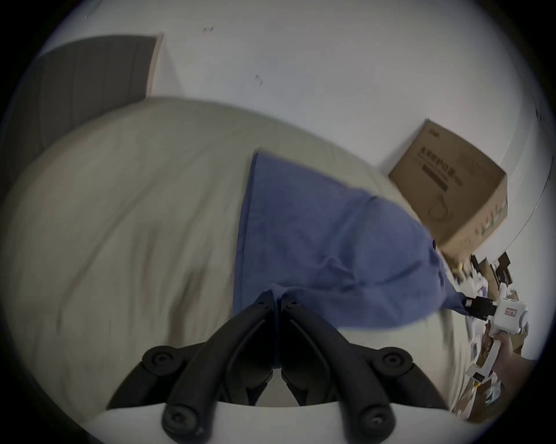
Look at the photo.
### Tell me which of point (266, 80) and point (162, 154) is more distant from the lens.
Point (266, 80).

### Camera distance of point (235, 102)?
64.0cm.

### What's the camera depth reading for point (365, 130)?
71.1cm.

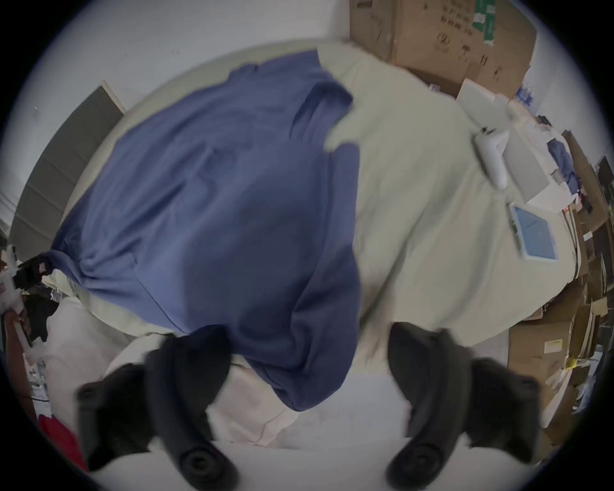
### Tell me which of point (436, 152) and point (451, 224) is more distant from the lens.
Point (436, 152).

### Camera distance of point (397, 215)?
14.1cm.

### What's the camera depth reading for point (356, 89)?
21.6cm.

